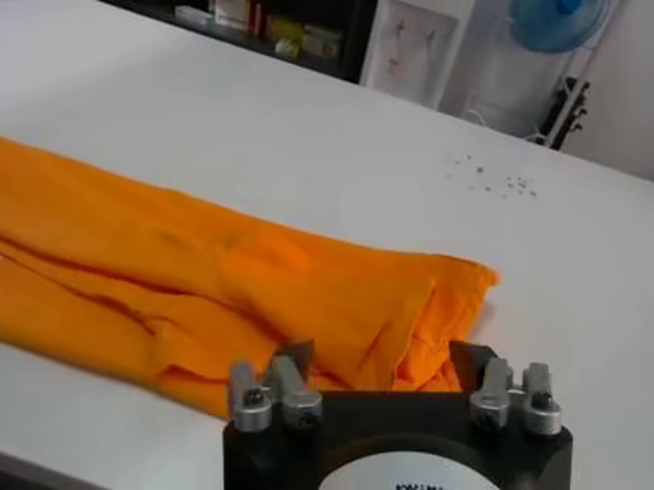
(1) How far off is the surface at (362, 353) from whoever took this picture in millimetres? No need to be exact. Leave out the unit.
Solution: 283
(2) Find out if the surface at (552, 45) is farther than 3000 millimetres from the camera
Solution: no
(3) In this photo, does the surface at (446, 72) lie less than 590 millimetres from the point the shot was taken from?
Solution: no
(4) does the surface at (221, 141) exceed 930 millimetres in distance from the camera
Solution: no
(5) What is the depth value of the surface at (320, 366) in millimetres? No need to be exact. Leave out the unit.
Solution: 282
(6) I want to know how far the surface at (552, 45) is from the surface at (320, 366). [millimetres] No need to be exact. Leave out the unit.
Solution: 1437
